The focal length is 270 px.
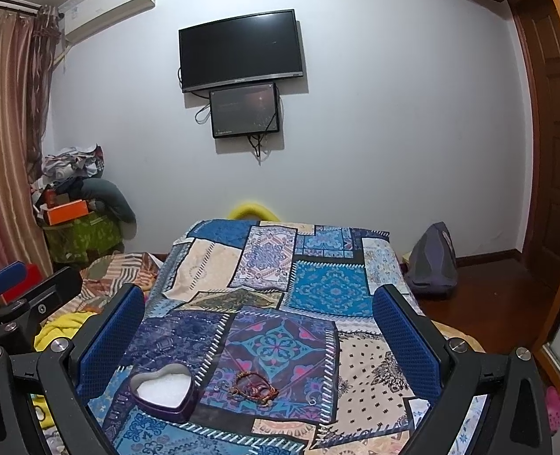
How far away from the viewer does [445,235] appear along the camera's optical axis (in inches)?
58.05

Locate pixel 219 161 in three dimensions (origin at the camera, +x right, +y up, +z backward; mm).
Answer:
(-370, 408, -1622)

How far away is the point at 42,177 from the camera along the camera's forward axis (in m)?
1.48

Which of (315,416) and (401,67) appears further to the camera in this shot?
(401,67)

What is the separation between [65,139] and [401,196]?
258.5 cm

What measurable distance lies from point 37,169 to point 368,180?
8.197 ft

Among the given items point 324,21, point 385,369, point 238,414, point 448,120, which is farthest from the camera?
point 448,120

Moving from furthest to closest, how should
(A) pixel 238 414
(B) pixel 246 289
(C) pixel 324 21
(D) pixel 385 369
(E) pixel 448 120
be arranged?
(E) pixel 448 120 → (C) pixel 324 21 → (B) pixel 246 289 → (D) pixel 385 369 → (A) pixel 238 414

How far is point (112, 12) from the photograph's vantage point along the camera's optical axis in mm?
1202

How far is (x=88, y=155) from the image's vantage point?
1.48 meters

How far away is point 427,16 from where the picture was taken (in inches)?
46.14

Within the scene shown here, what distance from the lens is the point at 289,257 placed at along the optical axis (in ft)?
2.87

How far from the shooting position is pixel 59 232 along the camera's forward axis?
1.36 metres

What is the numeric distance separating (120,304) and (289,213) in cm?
161.2

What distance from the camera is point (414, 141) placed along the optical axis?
57.72 inches

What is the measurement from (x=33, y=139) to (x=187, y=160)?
4.596 feet

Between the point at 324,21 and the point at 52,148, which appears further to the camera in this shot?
the point at 52,148

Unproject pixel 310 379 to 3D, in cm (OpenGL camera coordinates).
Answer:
(5.2, -24.1, -38.3)

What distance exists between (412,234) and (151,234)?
1.82 meters

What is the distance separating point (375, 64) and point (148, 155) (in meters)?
1.58

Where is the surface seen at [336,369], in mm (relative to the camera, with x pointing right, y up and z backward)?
(96, -232, -397)

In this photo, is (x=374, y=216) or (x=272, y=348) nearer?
(x=272, y=348)

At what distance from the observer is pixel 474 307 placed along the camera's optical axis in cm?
125.7
